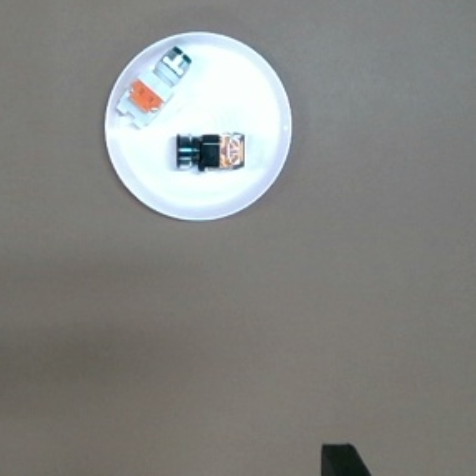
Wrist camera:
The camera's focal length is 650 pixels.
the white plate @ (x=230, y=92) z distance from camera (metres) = 0.65
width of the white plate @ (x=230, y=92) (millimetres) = 183
